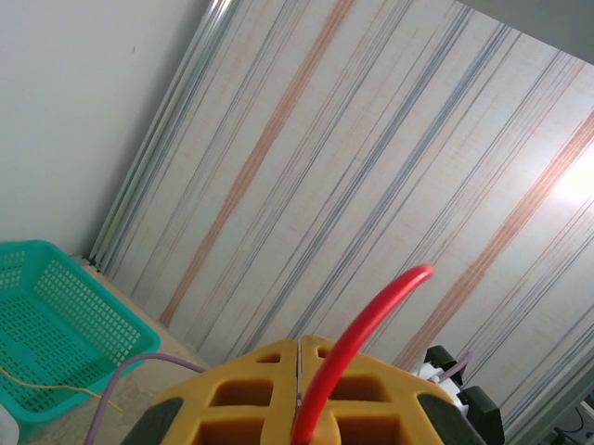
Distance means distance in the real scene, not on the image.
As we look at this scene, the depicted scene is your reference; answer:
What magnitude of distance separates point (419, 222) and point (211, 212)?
48.2 cm

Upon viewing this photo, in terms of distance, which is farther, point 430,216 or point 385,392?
point 430,216

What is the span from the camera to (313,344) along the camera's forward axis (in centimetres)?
8.5

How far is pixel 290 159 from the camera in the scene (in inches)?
32.15

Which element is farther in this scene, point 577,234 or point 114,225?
point 114,225

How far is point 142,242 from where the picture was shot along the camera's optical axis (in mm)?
950

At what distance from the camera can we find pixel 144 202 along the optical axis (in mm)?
937

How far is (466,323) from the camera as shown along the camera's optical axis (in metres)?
0.734

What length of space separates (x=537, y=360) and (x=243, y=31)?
93.0 centimetres

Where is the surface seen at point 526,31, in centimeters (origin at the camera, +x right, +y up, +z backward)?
(43.3, 34.9, -66.3)

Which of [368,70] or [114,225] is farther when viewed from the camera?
[114,225]

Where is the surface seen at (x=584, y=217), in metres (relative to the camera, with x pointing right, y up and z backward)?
(0.536, 0.005, -0.659)

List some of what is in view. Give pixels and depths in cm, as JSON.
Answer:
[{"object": "striped wall", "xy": [566, 185], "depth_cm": 66.3}]

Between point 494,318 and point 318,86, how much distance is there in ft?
1.975

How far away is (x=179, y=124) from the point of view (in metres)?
0.888

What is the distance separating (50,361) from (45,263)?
0.674ft

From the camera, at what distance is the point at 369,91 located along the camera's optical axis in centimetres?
75.5

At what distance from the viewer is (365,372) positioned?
7.1 centimetres
